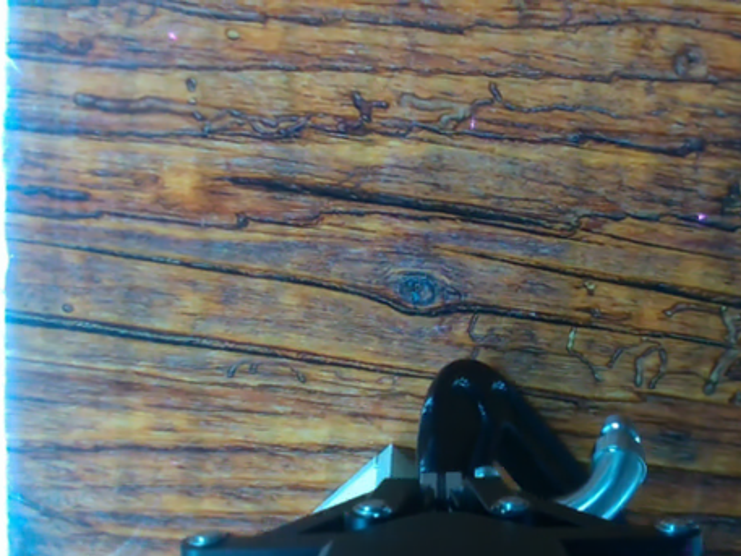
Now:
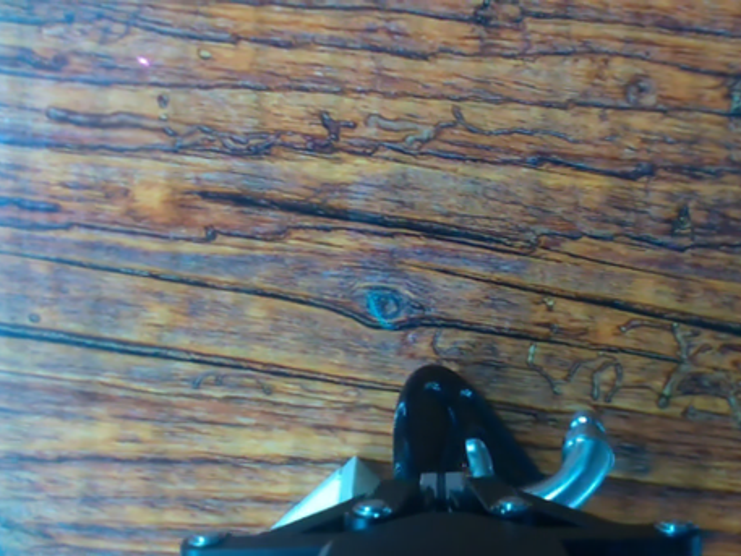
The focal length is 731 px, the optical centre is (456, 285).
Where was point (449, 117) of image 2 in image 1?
[486, 94]
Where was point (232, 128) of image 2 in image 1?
[262, 111]
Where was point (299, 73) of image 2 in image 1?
[330, 52]
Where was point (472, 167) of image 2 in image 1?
[510, 147]
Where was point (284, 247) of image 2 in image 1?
[317, 233]
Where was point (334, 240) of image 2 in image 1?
[367, 225]
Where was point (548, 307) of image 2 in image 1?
[589, 291]
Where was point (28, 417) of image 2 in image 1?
[65, 406]
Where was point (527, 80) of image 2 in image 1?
[568, 52]
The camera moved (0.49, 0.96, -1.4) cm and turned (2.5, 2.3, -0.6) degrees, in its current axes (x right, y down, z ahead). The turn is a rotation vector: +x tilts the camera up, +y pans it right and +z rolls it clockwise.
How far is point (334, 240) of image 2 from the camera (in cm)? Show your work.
Match in image 1: (367, 225)
Lens distortion: small
With the camera's turn undone = (367, 225) rotated by (-2.5, -2.3, 0.6) degrees = (338, 256)
Disparity in y = 256 − 240 = 16 px
Pixels from centre = 256 − 285 = -29 px
Depth = (focal length × move down − pixels from centre × move ahead) ÷ disparity = (731 × 0.96 − (-29) × (-1.4)) ÷ 16 = (701.76 − 40.6) ÷ 16 = 661.16 ÷ 16 = 41.3 cm
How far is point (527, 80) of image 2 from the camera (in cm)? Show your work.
Match in image 1: (568, 52)
Lens distortion: small
With the camera's turn undone = (568, 52) rotated by (-2.5, -2.3, 0.6) degrees = (539, 89)
Disparity in x = 539 − 527 = 12 px
Pixels from centre = 539 − 456 = 83 px
Depth = (focal length × move right − pixels from centre × move ahead) ÷ disparity = (731 × 0.49 − 83 × (-1.4)) ÷ 12 = (358.19 − (-116.2)) ÷ 12 = 474.39 ÷ 12 = 39.5 cm
